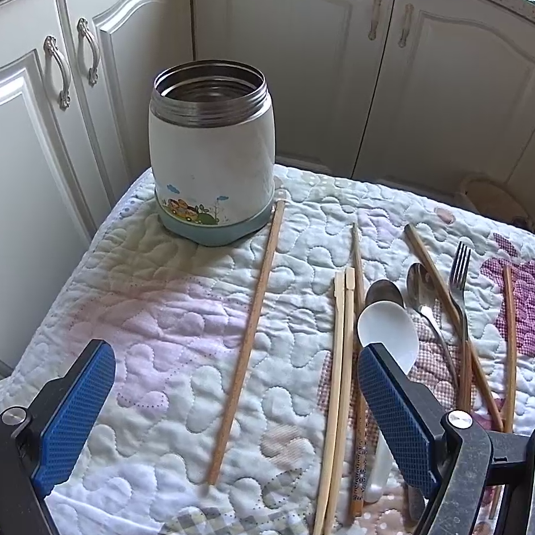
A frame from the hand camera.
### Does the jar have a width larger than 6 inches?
nope

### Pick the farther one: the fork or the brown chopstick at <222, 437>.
The fork is deeper.

